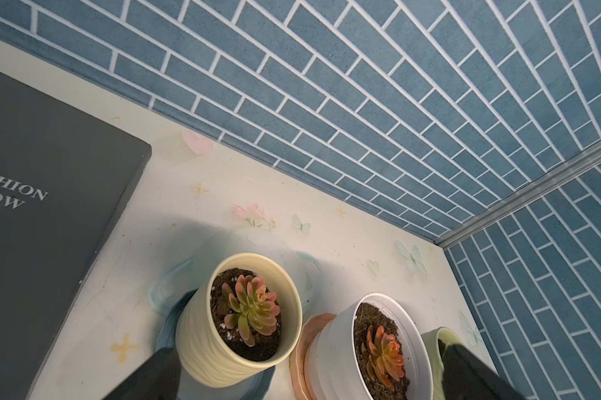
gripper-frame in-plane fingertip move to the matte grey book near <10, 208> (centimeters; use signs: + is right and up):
-27, -4
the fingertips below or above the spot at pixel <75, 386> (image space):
above
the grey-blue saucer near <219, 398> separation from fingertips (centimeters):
27
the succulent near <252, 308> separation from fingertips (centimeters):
19
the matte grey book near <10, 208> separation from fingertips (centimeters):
31
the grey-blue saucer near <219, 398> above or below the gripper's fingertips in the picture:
below
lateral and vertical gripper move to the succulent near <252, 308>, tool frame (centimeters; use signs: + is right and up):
-6, -13
